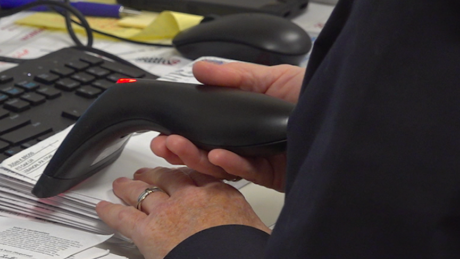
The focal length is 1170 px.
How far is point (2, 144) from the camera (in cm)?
66.8
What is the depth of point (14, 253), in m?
0.586
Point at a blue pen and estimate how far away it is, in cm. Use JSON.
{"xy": [77, 5], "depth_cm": 92.7}
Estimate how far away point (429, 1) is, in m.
0.481
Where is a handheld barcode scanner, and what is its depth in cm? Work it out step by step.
Location: (166, 118)
Endpoints: (59, 146), (291, 104)
Size in the image = √((291 − 59)² + (146 − 104)²) = 236 px
True size ≈ 12.6 cm
Distance = focal length × true size ÷ size in the image = 1170 × 12.6 ÷ 236 = 62.5 cm
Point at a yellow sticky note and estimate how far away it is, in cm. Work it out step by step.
Location: (122, 25)
Endpoints: (16, 22), (199, 22)
Size in the image = 199 − 16 = 183 px
True size ≈ 14.0 cm
Distance = focal length × true size ÷ size in the image = 1170 × 14.0 ÷ 183 = 89.5 cm
